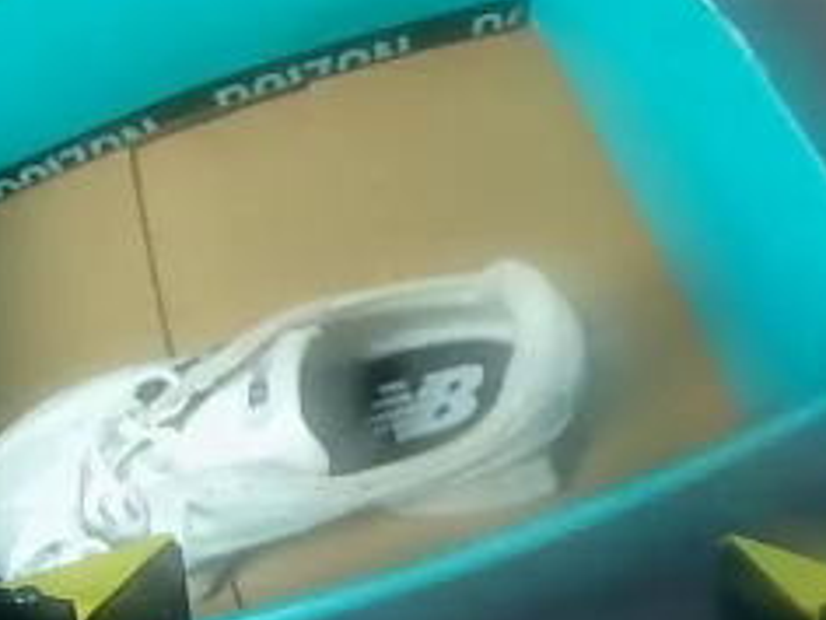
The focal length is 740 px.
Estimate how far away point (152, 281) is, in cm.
37.3
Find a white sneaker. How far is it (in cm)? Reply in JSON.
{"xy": [407, 397], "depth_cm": 29.4}
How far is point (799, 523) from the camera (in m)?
0.322
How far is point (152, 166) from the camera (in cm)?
39.9
